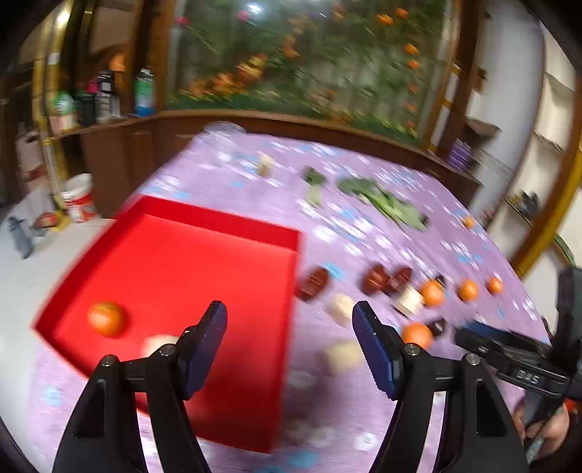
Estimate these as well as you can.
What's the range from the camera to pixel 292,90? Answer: roughly 111.6 centimeters
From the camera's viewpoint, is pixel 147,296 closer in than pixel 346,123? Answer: yep
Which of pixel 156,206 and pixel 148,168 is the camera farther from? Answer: pixel 148,168
